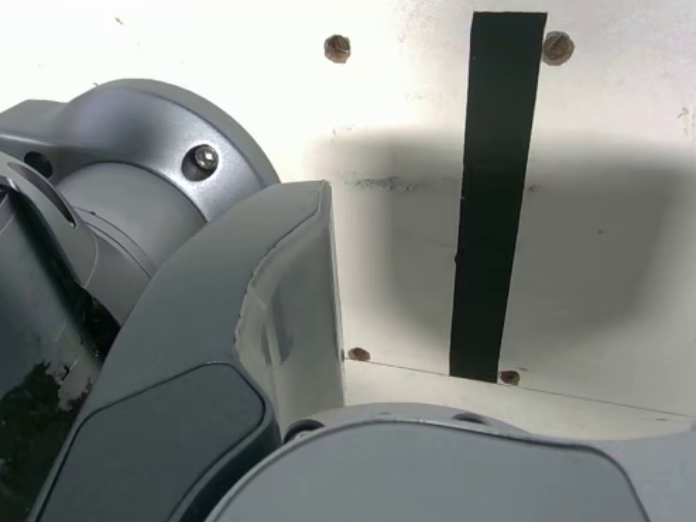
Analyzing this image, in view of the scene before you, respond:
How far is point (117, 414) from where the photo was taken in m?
0.07

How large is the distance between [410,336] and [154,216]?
0.383 ft

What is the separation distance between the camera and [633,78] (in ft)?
0.51

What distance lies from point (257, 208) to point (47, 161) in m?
0.13

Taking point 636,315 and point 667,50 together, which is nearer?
point 667,50

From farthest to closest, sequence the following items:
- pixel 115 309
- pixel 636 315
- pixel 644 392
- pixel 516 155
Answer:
pixel 644 392
pixel 636 315
pixel 516 155
pixel 115 309

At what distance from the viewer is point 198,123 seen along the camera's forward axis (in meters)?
0.18

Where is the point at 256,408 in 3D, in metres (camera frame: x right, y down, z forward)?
(-0.012, 0.018, 0.069)

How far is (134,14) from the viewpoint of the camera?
0.591ft

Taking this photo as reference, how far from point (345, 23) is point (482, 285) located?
107 millimetres

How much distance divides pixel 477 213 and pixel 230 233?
0.380 ft

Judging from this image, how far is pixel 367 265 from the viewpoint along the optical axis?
0.22 m

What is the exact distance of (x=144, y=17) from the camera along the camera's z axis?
7.09 inches

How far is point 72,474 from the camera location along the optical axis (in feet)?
0.21

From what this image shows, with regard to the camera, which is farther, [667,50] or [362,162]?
[362,162]

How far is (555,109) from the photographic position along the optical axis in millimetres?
166

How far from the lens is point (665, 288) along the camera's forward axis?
7.60 inches

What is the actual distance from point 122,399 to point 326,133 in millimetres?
135

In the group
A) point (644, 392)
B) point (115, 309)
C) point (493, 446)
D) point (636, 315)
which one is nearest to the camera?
point (493, 446)

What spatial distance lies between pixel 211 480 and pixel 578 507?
0.04 m

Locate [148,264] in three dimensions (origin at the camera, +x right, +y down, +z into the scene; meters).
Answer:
(-0.062, 0.001, 0.169)

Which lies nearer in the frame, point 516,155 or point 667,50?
point 667,50

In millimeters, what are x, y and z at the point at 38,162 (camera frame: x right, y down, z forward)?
(-112, -35, 192)
